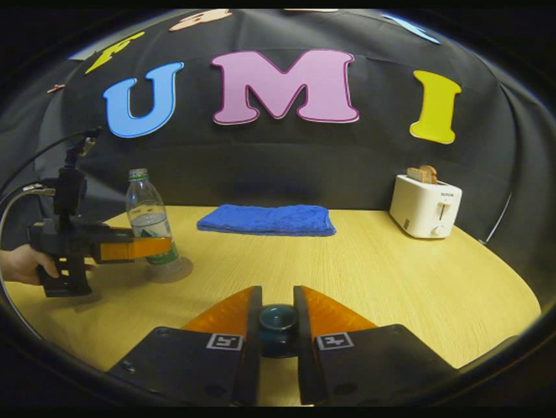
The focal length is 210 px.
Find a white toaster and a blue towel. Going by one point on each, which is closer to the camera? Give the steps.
White toaster: pixel (426, 202), depth ≈ 42.3 cm
Blue towel: pixel (302, 220), depth ≈ 56.9 cm
Compare the depths: 42.3 < 56.9
Closer to the camera: white toaster
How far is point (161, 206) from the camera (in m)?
0.296
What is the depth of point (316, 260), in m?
0.410
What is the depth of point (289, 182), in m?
0.628
